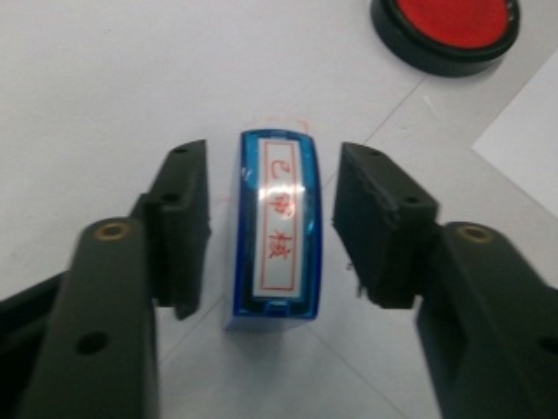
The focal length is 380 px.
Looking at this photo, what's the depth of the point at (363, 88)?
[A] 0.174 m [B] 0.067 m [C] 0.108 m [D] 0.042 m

[A]

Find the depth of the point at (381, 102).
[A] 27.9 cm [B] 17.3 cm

[B]

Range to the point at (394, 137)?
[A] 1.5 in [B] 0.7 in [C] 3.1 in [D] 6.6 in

[D]

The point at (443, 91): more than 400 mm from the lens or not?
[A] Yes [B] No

[B]

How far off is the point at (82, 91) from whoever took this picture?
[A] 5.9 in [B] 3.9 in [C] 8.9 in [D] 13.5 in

[A]

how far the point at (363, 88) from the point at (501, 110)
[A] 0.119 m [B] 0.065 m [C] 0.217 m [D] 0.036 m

[B]

